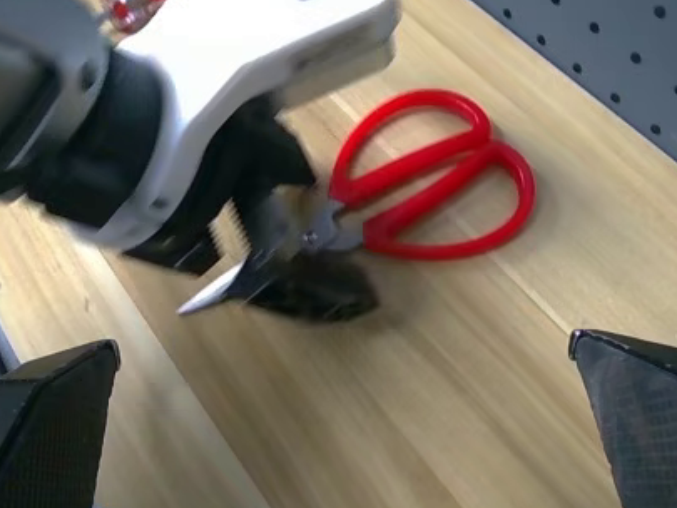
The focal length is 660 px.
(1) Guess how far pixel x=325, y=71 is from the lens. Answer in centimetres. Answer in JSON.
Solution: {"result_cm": 18.9}
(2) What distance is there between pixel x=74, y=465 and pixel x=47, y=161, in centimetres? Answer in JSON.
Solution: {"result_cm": 11.1}
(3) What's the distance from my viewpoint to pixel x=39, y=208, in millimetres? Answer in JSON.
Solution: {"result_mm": 176}
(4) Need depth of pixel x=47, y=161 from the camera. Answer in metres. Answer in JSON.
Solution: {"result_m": 0.168}
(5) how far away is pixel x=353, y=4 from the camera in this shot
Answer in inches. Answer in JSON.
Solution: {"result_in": 6.9}
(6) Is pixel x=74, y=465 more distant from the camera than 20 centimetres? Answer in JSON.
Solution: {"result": false}
